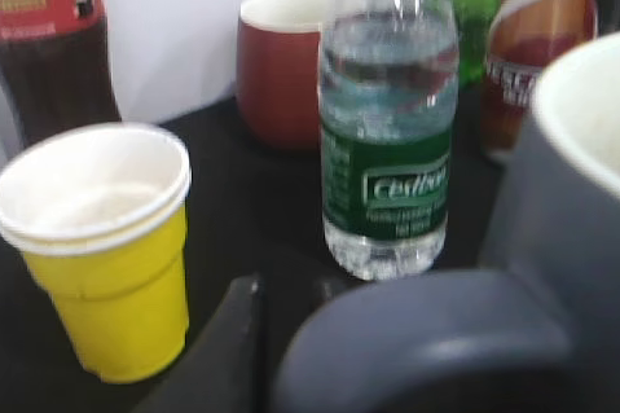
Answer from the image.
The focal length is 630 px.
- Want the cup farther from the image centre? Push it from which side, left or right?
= right
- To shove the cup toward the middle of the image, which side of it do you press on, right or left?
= left
